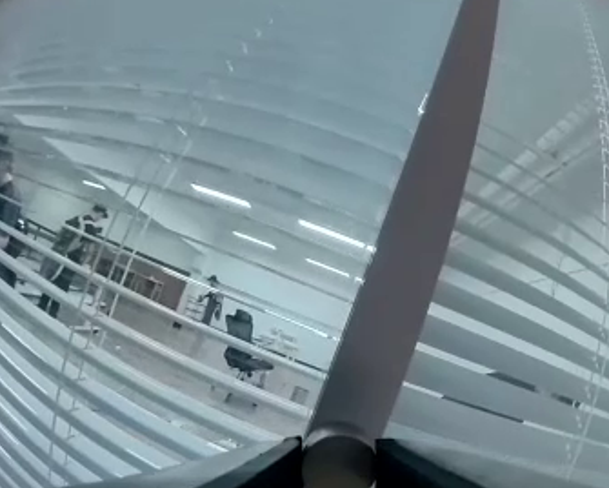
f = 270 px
The distance between the lens and the surface at 462,146 is 0.140 m.
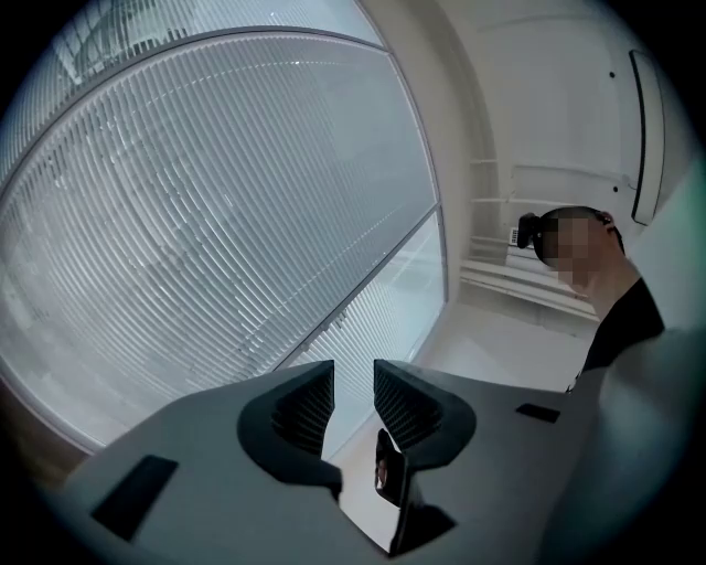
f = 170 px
The distance between the lens and the surface at 425,211 is 0.939 m.
